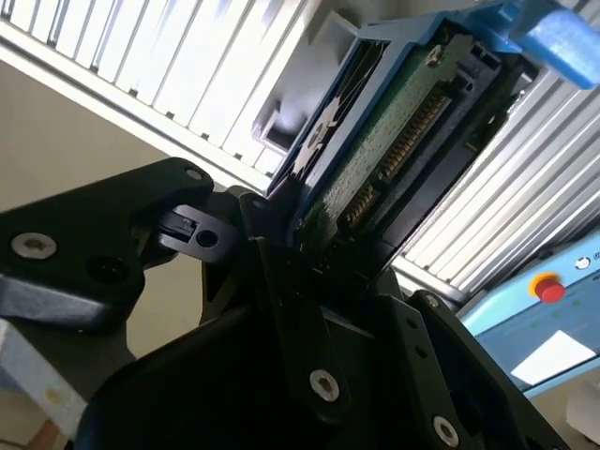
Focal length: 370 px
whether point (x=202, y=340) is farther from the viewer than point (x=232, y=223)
no
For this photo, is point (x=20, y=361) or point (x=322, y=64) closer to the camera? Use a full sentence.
Of point (x=20, y=361) and point (x=322, y=64), the camera is closer to point (x=20, y=361).
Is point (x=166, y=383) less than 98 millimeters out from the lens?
yes
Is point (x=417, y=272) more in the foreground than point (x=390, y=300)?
no
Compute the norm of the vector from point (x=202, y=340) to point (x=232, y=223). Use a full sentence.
The vector from point (x=202, y=340) to point (x=232, y=223) has a length of 45 millimeters.
